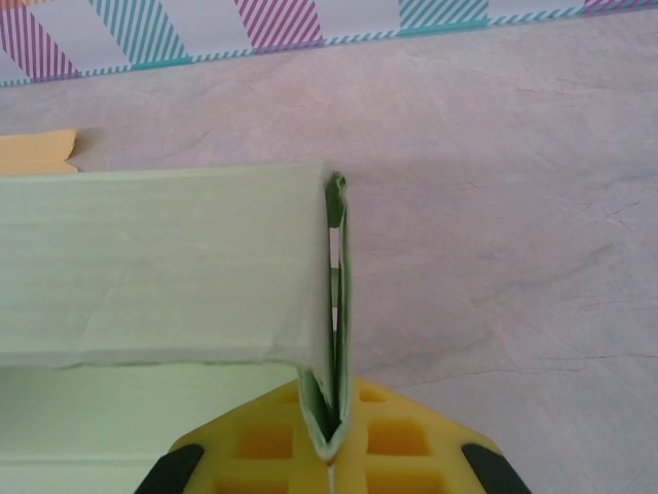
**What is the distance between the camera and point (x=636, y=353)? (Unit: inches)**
9 in

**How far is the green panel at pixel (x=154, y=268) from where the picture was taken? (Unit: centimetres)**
7 cm

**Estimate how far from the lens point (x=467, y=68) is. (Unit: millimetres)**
366 mm

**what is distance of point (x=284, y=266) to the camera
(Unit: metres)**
0.07 m

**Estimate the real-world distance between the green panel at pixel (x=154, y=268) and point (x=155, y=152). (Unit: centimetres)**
38 cm

